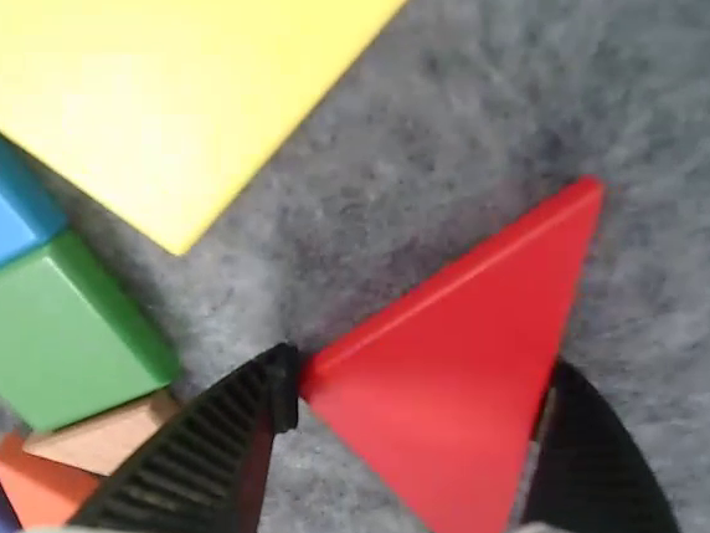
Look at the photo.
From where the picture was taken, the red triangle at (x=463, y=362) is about 108 millimetres away.
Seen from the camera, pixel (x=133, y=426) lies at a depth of 116 millimetres.
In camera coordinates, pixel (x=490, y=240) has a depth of 101 millimetres.
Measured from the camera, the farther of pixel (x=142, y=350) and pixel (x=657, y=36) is pixel (x=142, y=350).
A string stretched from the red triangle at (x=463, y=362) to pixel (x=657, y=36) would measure 62 millimetres.
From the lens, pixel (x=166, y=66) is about 87 millimetres away.
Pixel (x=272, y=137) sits 91 millimetres from the camera.
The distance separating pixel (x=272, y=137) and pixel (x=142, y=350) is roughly 50 millimetres.
